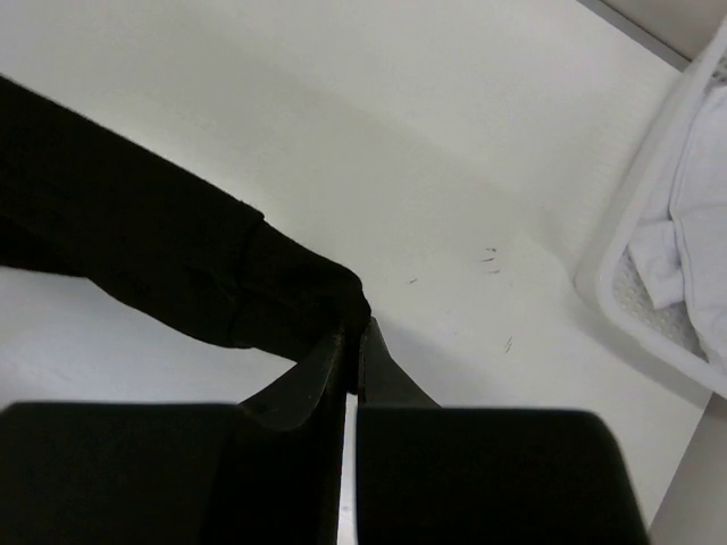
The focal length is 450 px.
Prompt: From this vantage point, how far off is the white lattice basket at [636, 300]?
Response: around 46.7 centimeters

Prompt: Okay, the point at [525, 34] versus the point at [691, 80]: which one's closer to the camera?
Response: the point at [691, 80]

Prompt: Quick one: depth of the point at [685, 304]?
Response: around 46.6 centimeters

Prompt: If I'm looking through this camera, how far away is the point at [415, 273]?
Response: around 44.4 centimeters

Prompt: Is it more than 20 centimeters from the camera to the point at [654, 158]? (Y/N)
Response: Y

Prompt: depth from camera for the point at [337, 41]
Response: around 44.3 centimeters

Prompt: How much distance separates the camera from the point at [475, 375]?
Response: around 44.8 centimeters

